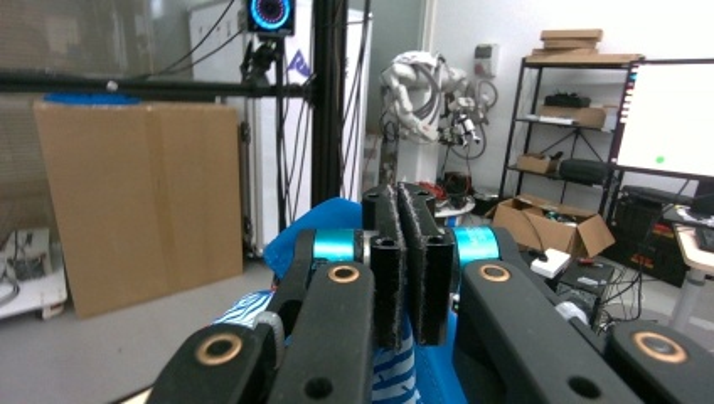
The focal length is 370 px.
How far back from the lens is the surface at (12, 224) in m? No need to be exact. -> Relative to the camera, the surface at (12, 224) sits at a depth of 2.0 m.
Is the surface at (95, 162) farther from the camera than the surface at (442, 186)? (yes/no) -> No
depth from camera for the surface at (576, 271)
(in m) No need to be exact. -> From the viewpoint of this photo, the surface at (576, 271) is 1.5 m away.
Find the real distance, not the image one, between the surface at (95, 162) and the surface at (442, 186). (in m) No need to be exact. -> distance from the surface at (95, 162) to the surface at (442, 186) is roughly 2.4 m
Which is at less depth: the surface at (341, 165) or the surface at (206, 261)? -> When the surface at (341, 165) and the surface at (206, 261) are compared by distance to the camera, the closer is the surface at (341, 165).
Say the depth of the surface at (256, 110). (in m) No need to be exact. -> The surface at (256, 110) is at a depth of 1.7 m.
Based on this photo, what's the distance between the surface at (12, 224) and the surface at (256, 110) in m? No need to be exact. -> A straight line from the surface at (12, 224) to the surface at (256, 110) would be 1.5 m long.
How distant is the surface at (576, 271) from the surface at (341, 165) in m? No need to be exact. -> The surface at (341, 165) and the surface at (576, 271) are 1.1 m apart.
